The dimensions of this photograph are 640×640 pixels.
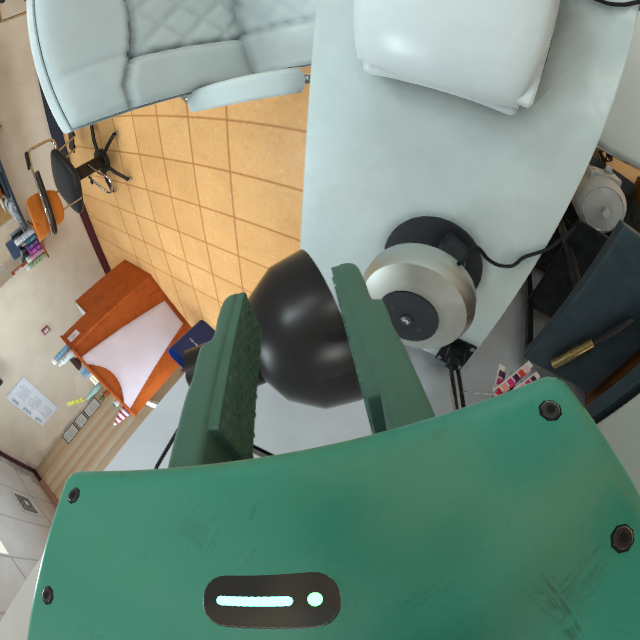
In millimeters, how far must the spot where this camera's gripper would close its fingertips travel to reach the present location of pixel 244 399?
65

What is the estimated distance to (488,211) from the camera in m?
0.40

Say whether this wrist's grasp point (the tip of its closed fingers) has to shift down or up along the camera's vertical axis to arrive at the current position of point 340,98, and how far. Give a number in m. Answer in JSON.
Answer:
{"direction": "up", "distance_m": 0.314}

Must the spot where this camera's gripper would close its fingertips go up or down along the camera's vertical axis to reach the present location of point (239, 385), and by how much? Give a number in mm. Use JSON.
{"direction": "down", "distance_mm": 36}

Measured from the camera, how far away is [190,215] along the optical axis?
197.7 cm

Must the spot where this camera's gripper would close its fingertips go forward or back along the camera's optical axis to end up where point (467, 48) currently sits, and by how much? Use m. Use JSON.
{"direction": "forward", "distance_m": 0.059}

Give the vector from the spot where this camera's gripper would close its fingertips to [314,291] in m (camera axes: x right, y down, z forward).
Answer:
(0.008, -0.007, 0.100)

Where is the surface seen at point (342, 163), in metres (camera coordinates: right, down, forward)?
(0.036, -0.254, 0.467)

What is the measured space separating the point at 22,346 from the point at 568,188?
4.52 metres

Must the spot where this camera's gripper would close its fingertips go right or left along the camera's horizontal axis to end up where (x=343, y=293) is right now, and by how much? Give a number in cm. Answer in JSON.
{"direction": "right", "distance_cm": 2.0}

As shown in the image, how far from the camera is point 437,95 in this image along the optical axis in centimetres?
32.3

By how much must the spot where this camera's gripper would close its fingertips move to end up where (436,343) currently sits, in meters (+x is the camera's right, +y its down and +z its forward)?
(0.186, 0.050, 0.304)

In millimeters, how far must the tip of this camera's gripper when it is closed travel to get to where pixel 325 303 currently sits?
98

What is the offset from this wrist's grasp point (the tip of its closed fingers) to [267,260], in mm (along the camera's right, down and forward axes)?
(-313, -353, 1766)

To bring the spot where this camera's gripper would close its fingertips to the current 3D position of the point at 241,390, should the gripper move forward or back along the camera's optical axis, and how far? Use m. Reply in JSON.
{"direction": "back", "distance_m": 0.049}

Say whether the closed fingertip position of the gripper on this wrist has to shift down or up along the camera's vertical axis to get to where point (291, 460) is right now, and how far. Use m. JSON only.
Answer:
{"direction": "down", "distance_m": 0.038}

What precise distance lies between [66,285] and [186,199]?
2.48 metres

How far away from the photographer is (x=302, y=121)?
46.25 inches

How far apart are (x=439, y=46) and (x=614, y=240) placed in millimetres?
462

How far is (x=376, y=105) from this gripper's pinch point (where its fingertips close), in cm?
38.2
